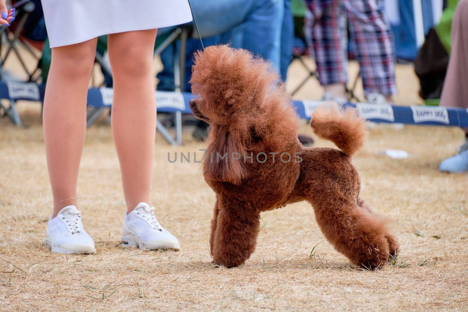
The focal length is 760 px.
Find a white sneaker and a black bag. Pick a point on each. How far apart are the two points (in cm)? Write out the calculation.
White sneaker: pixel (146, 230), depth ≈ 184.9 cm
Black bag: pixel (432, 66), depth ≈ 336.6 cm
Gap in the image plane ≈ 123.6 cm
Depth gap = 336.6 - 184.9 = 151.7 cm
Straight-line distance = √(gap in the image plane² + depth gap²) = √(123.6² + 151.7²) = 195.7 cm
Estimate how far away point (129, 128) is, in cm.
183.5
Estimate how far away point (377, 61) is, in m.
3.790
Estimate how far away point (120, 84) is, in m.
1.825
